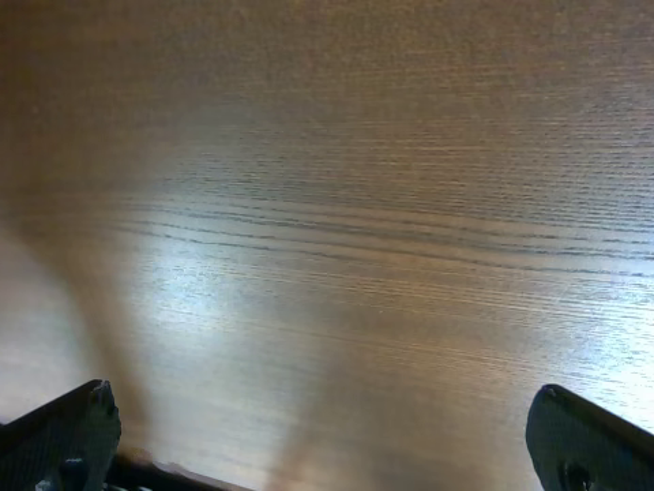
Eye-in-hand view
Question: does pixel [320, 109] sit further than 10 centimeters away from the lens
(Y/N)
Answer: Y

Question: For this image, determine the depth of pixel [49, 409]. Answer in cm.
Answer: 7.6 centimeters

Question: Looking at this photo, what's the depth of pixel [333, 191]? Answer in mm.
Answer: 267 millimeters

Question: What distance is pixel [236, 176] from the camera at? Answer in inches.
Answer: 11.2 inches

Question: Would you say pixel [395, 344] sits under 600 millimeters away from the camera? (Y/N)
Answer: Y

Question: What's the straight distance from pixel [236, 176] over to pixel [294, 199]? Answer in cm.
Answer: 4.2 centimeters

